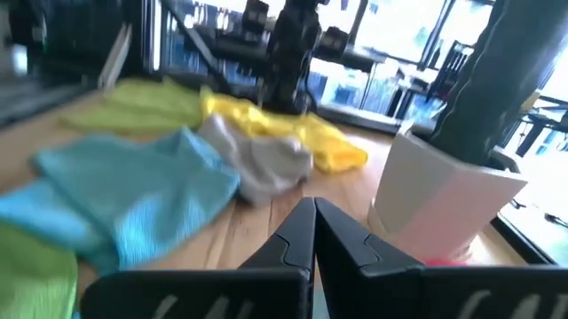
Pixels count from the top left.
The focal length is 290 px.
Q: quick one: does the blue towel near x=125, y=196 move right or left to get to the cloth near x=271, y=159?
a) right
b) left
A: a
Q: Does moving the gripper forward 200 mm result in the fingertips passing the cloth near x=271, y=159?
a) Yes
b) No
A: b
